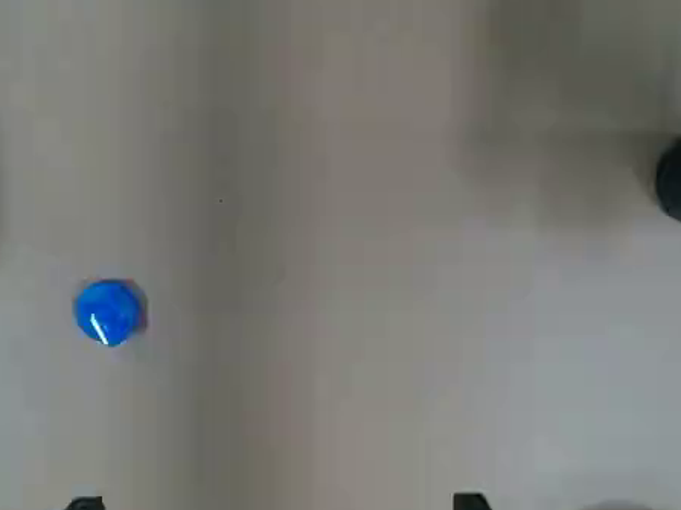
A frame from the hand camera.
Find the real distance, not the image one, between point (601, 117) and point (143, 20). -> 48.7 cm or so.
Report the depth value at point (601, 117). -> 64.1 cm.
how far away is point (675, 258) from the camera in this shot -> That's 64.9 cm.
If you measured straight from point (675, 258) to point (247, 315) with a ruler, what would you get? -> Straight line: 46.6 cm.
